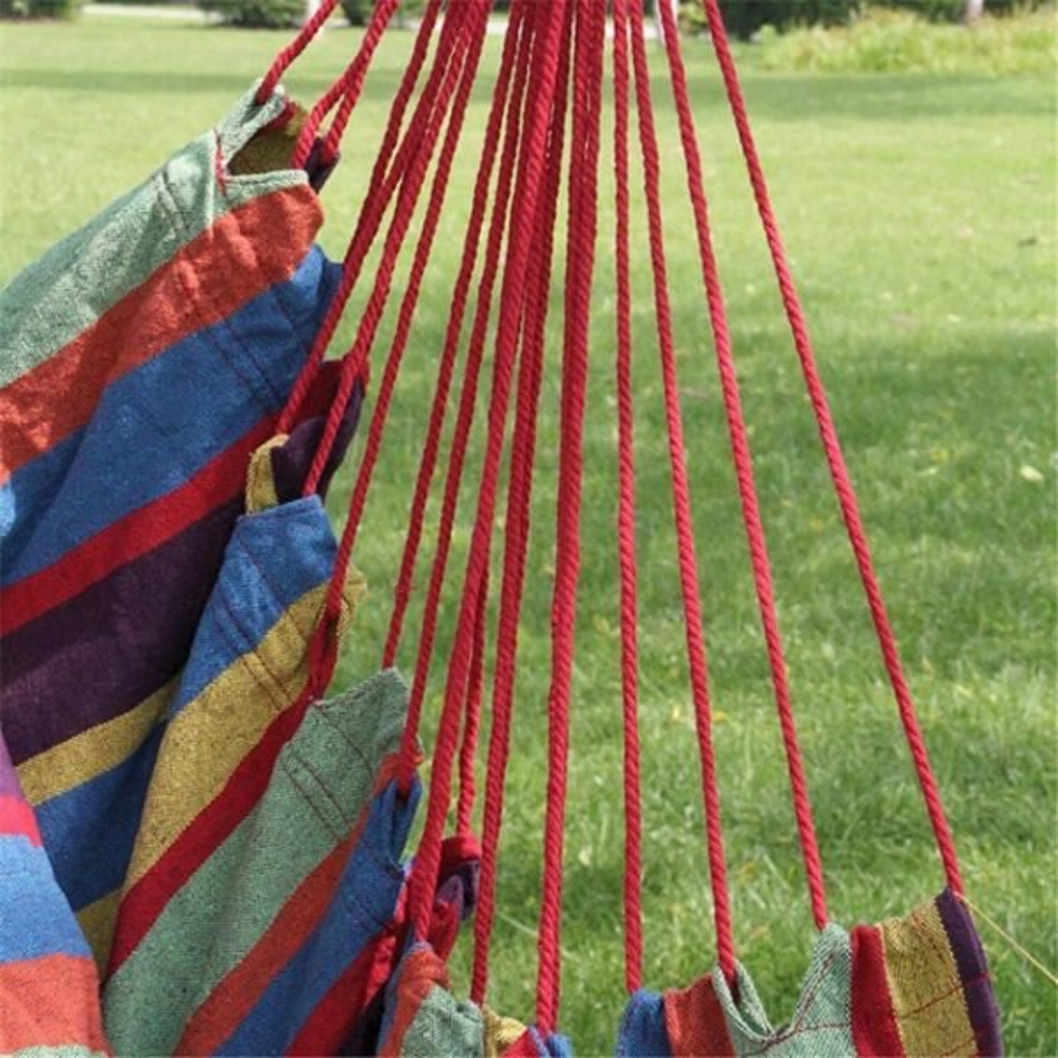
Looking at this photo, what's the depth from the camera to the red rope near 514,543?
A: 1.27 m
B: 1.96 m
A: 1.27 m
